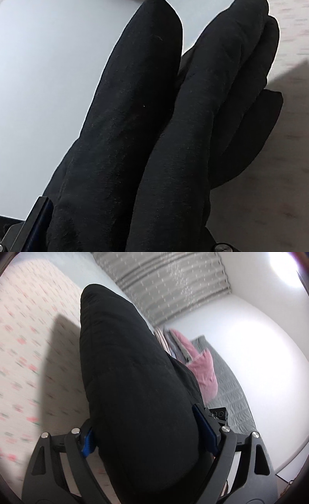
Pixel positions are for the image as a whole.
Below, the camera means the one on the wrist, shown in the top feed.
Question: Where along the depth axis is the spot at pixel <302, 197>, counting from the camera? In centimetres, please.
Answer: 19.7

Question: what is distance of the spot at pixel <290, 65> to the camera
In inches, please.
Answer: 11.8

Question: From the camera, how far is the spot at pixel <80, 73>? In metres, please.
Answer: 1.704

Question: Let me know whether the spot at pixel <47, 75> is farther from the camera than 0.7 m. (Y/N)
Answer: Y

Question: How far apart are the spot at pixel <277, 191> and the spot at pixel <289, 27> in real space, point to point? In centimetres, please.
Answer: 26.0

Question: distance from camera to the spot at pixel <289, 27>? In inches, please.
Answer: 13.1

